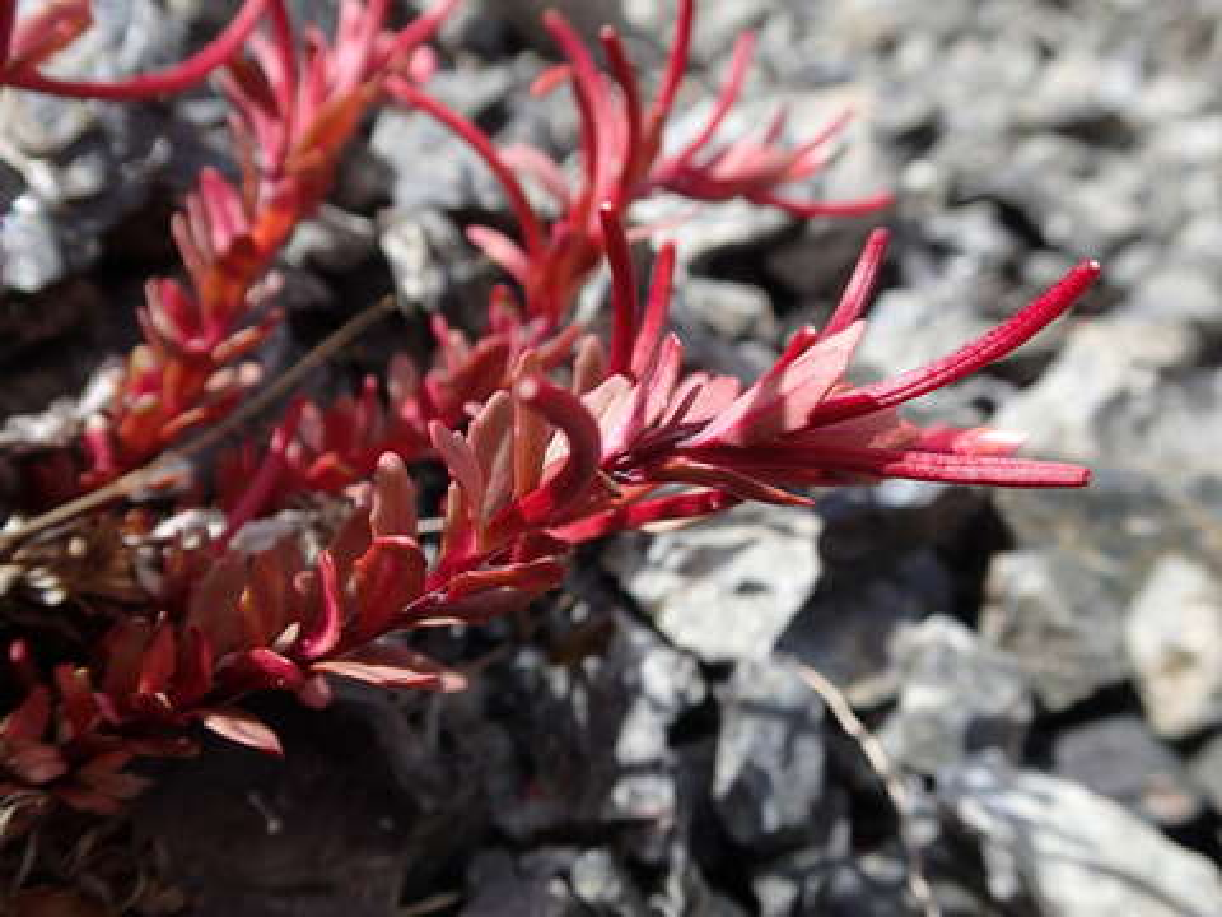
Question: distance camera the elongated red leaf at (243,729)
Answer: roughly 0.172 m

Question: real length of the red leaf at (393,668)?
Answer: roughly 0.015 m

